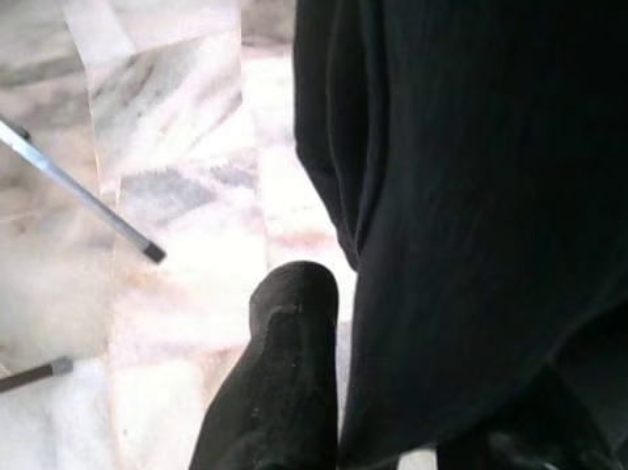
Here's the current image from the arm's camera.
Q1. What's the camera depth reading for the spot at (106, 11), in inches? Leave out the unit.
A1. 45.6

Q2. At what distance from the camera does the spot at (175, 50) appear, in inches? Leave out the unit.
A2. 41.7

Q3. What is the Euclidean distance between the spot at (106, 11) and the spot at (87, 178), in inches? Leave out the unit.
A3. 17.1

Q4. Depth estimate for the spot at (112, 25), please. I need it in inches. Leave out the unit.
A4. 44.7

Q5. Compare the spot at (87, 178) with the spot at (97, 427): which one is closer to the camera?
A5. spot at (97, 427)

